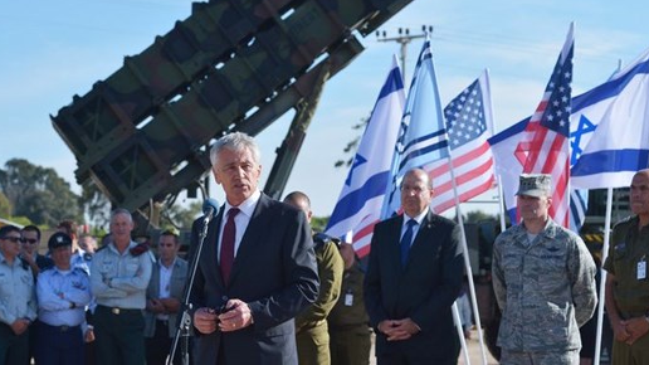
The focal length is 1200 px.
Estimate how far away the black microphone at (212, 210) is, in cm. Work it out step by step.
Opposite edges: (209, 197), (209, 220)
Actual size parallel to the image plane ≈ 10.6 cm
Size in pixels = 220 - 197 = 23 px
Depth = focal length · actual size / size in pixels = 1200 · 10.6 / 23 = 553.0 cm
